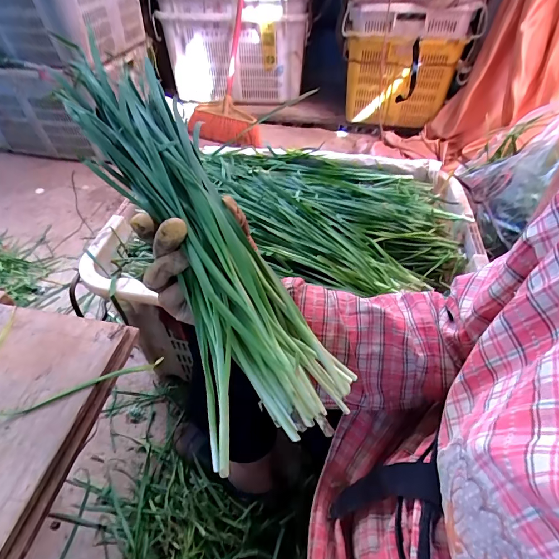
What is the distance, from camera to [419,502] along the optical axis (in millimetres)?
272

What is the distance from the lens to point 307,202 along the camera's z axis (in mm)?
666

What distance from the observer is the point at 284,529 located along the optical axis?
602mm

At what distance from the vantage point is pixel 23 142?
143.2 centimetres

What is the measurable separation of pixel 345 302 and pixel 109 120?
0.29 metres

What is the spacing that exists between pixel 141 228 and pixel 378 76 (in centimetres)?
147.9

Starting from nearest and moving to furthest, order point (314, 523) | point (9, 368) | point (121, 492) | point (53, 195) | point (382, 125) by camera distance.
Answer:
1. point (314, 523)
2. point (9, 368)
3. point (121, 492)
4. point (53, 195)
5. point (382, 125)

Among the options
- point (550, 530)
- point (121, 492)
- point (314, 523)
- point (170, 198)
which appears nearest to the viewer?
point (550, 530)

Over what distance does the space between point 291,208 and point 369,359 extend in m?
0.35

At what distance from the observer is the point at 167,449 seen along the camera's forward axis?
2.373ft

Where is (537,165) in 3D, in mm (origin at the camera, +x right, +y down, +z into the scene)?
(506, -225, 716)

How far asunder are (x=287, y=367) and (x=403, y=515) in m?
0.15

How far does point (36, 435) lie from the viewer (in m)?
0.37

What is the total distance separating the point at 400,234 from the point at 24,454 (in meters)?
0.60

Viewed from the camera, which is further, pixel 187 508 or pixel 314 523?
pixel 187 508

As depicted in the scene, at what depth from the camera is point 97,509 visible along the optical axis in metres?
0.66

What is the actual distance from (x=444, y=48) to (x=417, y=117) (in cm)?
25.4

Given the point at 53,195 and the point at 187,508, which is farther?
the point at 53,195

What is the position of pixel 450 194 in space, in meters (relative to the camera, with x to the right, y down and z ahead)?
(0.351, -0.174, 0.748)

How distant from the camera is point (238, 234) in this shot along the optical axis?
292 millimetres

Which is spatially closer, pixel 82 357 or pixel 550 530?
pixel 550 530

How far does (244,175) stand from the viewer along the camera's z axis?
756 mm

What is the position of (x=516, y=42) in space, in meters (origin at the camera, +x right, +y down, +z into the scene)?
(0.764, -0.766, 1.174)
